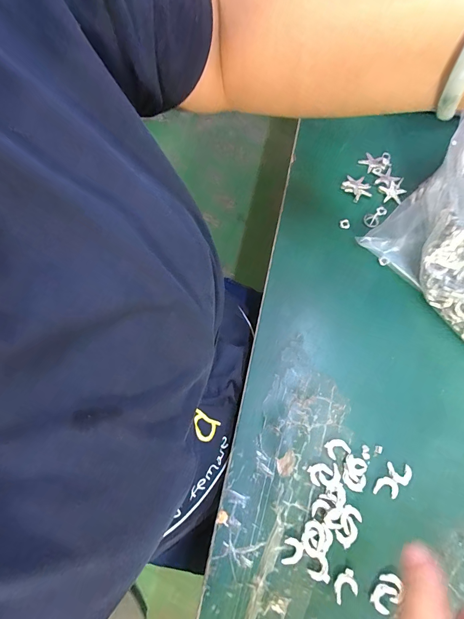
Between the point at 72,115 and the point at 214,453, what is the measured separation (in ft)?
0.85

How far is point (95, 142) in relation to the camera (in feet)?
0.51

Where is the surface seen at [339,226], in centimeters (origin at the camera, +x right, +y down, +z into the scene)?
(11.9, -9.2, 34.0)

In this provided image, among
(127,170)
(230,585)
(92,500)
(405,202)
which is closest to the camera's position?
(92,500)

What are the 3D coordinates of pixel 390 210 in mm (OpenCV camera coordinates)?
(175, -110, 341)

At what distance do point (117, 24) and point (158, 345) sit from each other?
176 mm

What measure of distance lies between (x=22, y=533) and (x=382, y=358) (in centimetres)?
28.5

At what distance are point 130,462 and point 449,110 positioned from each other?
0.872 feet

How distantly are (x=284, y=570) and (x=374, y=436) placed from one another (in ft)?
0.43

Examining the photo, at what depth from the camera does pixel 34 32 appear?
134 mm

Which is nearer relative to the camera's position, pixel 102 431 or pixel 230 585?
pixel 102 431

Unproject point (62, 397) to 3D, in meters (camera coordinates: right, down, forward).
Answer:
(-0.076, 0.040, 0.139)

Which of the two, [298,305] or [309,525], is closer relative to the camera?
[309,525]

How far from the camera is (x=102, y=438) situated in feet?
0.48

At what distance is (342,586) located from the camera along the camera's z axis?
0.24 m

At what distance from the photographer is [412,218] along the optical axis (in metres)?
0.33

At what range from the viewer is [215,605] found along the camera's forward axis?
9.37 inches

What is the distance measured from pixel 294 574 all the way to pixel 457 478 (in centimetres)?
15.5

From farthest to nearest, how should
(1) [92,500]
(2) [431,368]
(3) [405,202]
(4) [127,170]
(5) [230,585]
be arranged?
1. (3) [405,202]
2. (2) [431,368]
3. (5) [230,585]
4. (4) [127,170]
5. (1) [92,500]

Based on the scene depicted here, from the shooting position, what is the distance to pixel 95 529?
135 mm

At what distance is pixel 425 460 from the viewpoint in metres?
0.26

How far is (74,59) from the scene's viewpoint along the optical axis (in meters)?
0.15

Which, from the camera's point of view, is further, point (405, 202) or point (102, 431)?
point (405, 202)
